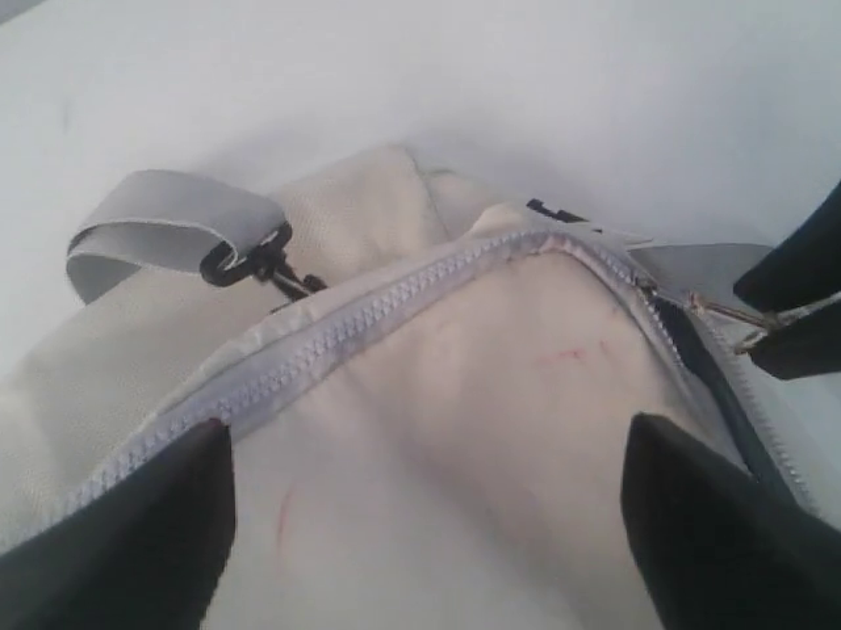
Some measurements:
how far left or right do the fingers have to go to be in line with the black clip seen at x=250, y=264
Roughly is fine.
The left-right offset of the black clip seen at x=250, y=264 with respect to the end effector is 0.07 meters to the left.

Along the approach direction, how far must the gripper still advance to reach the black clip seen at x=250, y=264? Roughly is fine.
Depth-wise, along the approach, the black clip seen at x=250, y=264 lies in front of the fingers by 0.15 meters.

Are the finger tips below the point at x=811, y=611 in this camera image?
No.

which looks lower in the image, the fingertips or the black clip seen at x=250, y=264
The fingertips are lower in the image.

